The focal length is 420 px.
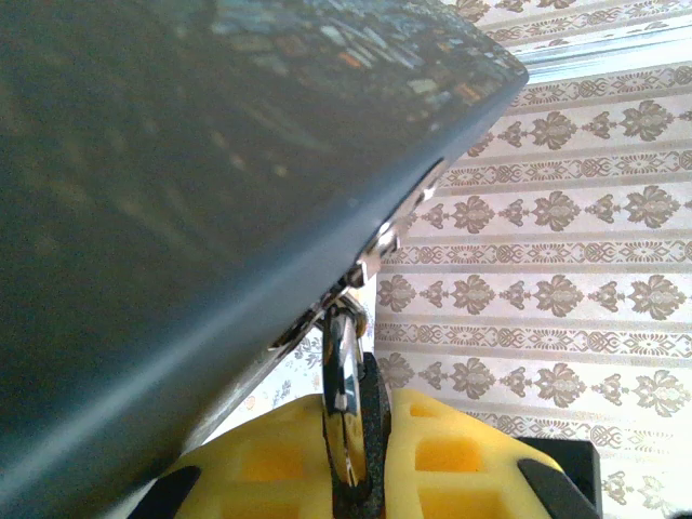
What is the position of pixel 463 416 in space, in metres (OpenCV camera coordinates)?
(0.021, 0.029, 0.078)

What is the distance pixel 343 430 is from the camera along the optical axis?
0.07m

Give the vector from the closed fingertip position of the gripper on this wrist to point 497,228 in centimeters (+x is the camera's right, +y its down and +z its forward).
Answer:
(25.5, -8.9, 63.6)

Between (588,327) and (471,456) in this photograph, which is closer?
(471,456)

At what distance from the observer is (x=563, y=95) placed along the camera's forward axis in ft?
2.37

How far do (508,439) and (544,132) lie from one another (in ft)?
2.52

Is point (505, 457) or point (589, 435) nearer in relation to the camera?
point (505, 457)

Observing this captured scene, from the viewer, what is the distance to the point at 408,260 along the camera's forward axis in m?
0.78

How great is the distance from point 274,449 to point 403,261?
0.72 m

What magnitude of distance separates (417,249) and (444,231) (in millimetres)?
58

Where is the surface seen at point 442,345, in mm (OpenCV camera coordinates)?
(162, 149, 734)

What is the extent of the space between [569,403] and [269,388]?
50.0 centimetres

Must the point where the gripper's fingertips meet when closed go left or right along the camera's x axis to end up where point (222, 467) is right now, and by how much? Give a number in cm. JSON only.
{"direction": "left", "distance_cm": 2.1}

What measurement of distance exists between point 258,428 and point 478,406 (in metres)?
0.70

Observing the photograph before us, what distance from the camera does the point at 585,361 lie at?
2.149 ft

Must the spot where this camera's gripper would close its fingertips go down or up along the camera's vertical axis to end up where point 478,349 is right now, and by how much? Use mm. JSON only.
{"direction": "down", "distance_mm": 117}

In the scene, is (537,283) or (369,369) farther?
(537,283)

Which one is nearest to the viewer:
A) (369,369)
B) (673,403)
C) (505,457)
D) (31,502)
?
(31,502)

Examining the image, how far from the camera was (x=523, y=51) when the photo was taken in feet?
2.36

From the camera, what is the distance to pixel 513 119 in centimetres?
74.7

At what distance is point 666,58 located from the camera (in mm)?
667

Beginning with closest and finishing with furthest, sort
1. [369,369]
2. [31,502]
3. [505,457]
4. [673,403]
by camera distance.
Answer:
1. [31,502]
2. [505,457]
3. [369,369]
4. [673,403]

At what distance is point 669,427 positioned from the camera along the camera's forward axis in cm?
60.7

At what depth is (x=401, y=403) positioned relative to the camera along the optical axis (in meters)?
0.08

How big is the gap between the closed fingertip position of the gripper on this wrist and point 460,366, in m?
0.67

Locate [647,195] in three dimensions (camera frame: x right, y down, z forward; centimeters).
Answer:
(46.9, -10.3, 65.8)

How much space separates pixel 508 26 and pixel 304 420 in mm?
750
